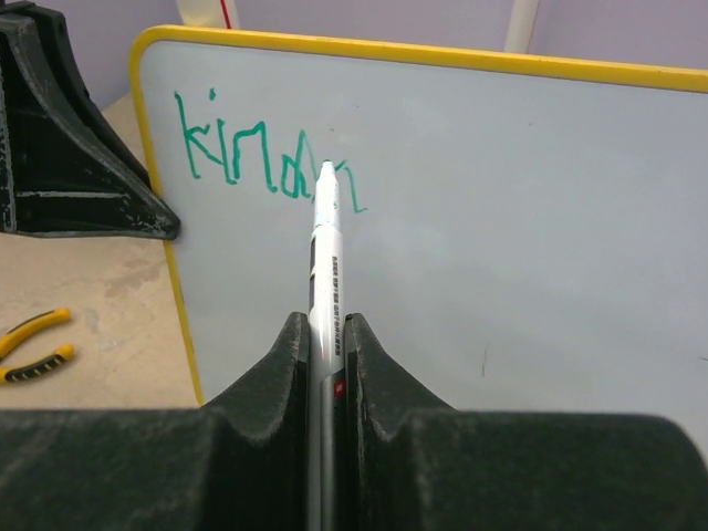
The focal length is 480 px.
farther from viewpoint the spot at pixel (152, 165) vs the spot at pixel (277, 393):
the spot at pixel (152, 165)
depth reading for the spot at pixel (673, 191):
18 cm
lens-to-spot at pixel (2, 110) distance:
21 cm
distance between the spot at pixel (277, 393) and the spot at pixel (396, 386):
2 cm
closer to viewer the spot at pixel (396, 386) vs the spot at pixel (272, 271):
the spot at pixel (396, 386)
